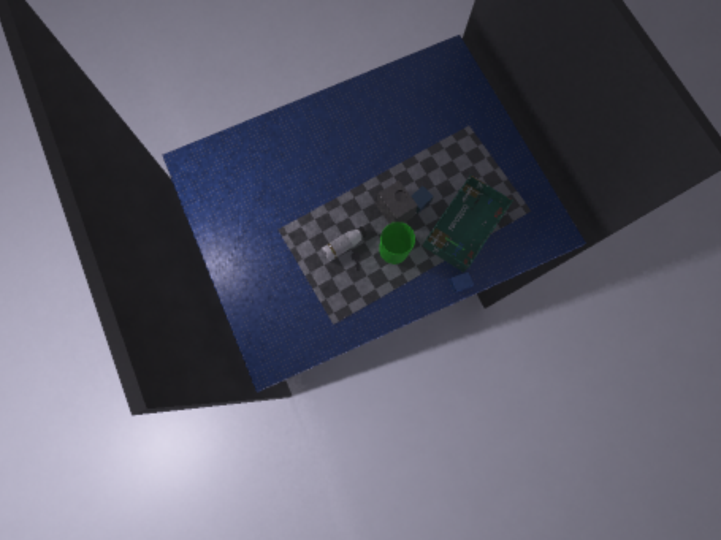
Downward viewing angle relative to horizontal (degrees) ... 73
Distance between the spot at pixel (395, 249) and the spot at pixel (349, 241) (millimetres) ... 130
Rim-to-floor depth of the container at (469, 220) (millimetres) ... 43
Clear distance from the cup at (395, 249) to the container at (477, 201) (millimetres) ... 37
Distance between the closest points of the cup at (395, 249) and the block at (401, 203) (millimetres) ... 18
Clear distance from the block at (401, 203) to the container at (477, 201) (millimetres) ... 65
